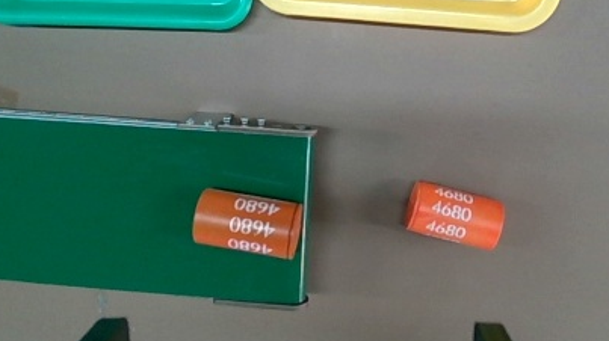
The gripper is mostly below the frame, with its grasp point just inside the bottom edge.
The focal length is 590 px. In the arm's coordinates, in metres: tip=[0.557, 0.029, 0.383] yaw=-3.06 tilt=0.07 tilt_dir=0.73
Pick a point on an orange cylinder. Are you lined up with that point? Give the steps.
Orange cylinder: at (448, 213)
Spot straight below the gripper: (352, 123)
Error right in the image ≈ 0.084 m
Error up in the image ≈ -0.075 m
Image right, in the arm's axes = (cos(yaw), sin(yaw)) = (cos(-3.06), sin(-3.06)) = (-0.997, -0.082)
Image up, in the arm's axes = (-sin(yaw), cos(yaw)) = (0.082, -0.997)
Move = error right × image right + error up × image up = 0.084 × (-0.997, -0.082) + (-0.075) × (0.082, -0.997) = (-0.090, 0.068) m
Target = tip + move = (0.557, 0.029) + (-0.090, 0.068) = (0.467, 0.097) m
Length of the move = √((-0.090)² + 0.068²) = 0.113 m
Lined up (within 0.02 m)? 0.113 ≥ 0.02, so no
